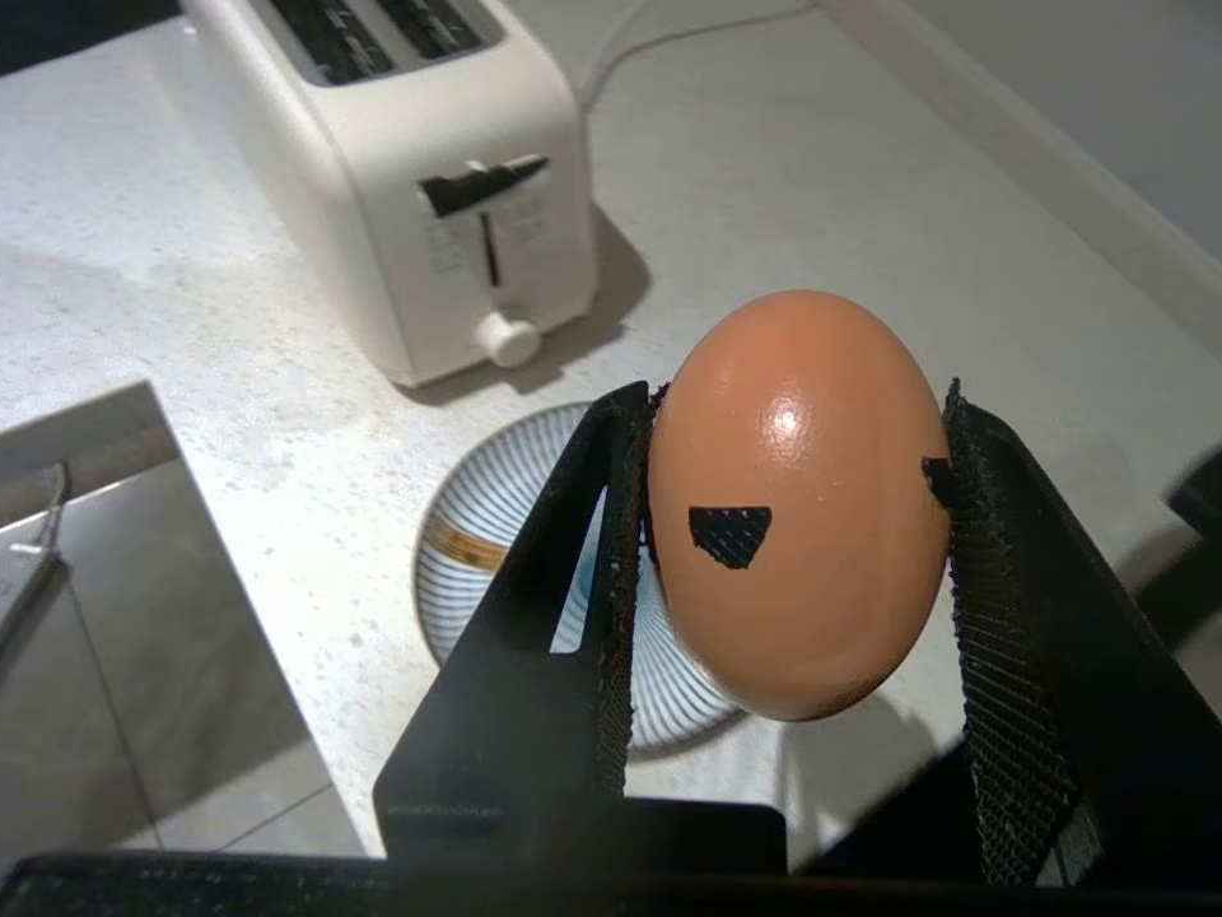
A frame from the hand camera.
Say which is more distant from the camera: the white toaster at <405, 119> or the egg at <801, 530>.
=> The white toaster
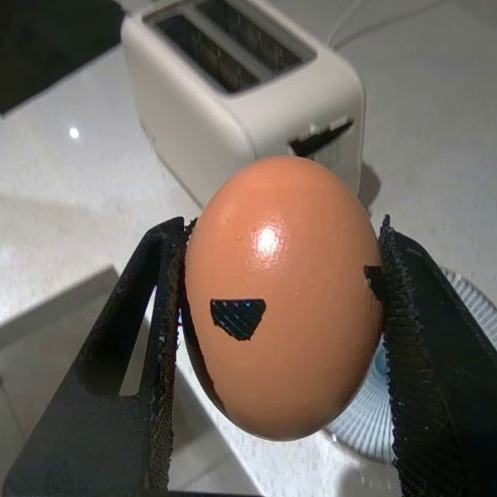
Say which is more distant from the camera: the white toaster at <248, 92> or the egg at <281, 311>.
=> The white toaster
